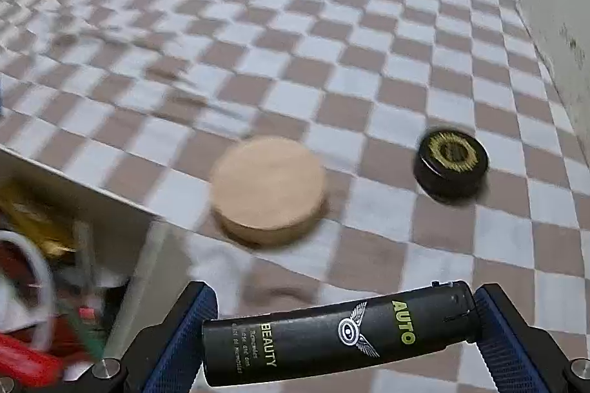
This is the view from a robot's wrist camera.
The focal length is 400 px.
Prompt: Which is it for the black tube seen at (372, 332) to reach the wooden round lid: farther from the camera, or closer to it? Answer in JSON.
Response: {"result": "farther"}

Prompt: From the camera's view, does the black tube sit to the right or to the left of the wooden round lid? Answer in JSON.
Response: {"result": "right"}

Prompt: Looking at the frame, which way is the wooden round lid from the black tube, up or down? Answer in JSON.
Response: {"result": "up"}

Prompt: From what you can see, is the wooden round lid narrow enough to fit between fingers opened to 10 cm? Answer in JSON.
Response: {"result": true}

